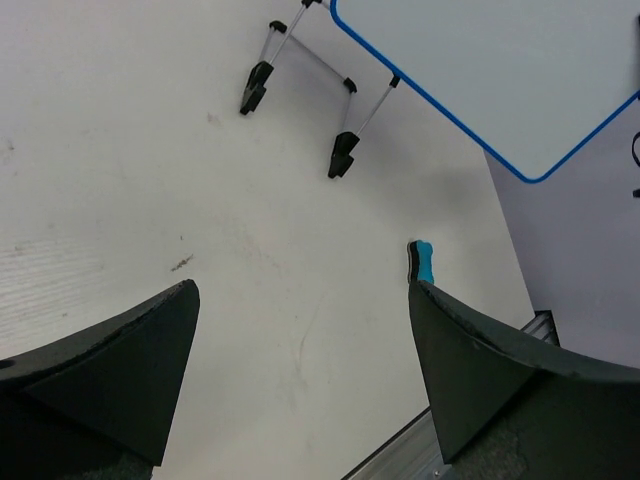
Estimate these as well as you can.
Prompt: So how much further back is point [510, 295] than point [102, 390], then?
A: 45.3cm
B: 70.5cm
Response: B

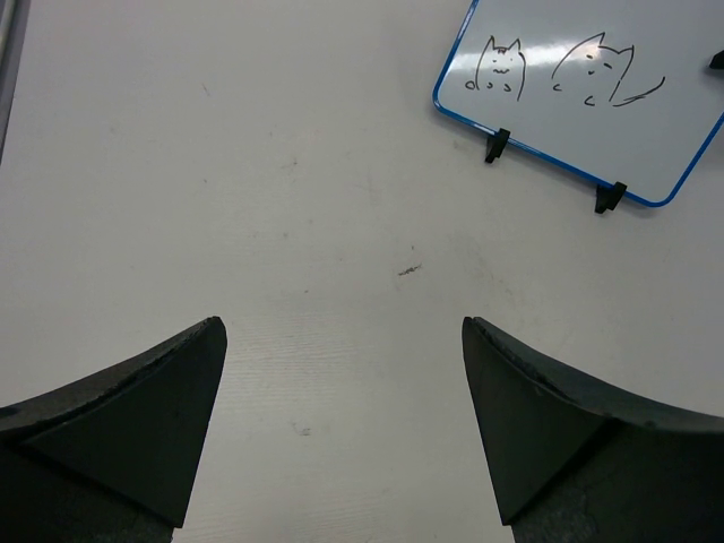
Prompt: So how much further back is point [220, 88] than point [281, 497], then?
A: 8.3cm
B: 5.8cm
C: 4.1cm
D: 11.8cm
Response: D

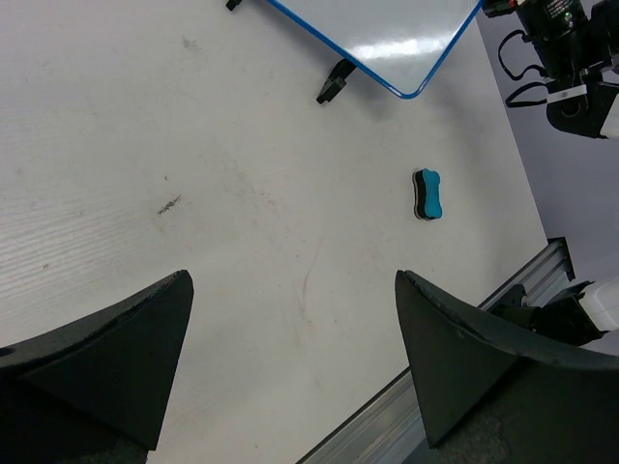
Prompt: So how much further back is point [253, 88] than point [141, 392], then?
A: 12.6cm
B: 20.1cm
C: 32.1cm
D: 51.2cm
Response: C

